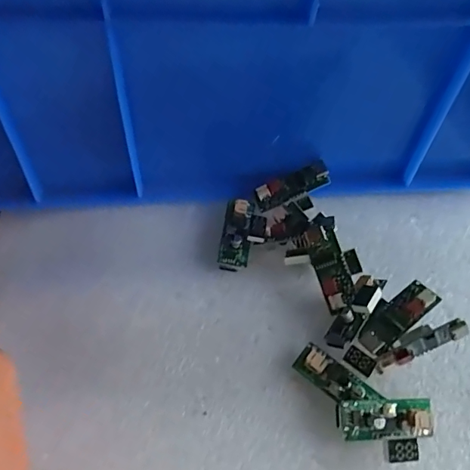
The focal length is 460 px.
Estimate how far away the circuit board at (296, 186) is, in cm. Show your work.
Edges: (254, 202), (328, 170)
Physical span ≈ 4.1 cm
Apparent span = √((328 − 254)² + (202 − 170)²) = 81 px
Distance from the camera = focal length × physical span ÷ apparent span = 460 × 4.1 ÷ 81 = 23.3 cm
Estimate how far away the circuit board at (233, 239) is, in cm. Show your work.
Edges: (243, 198), (230, 270)
Physical span ≈ 3.6 cm
Apparent span = √((243 − 230)² + (270 − 198)²) = 73 px
Distance from the camera = focal length × physical span ÷ apparent span = 460 × 3.6 ÷ 73 = 22.7 cm
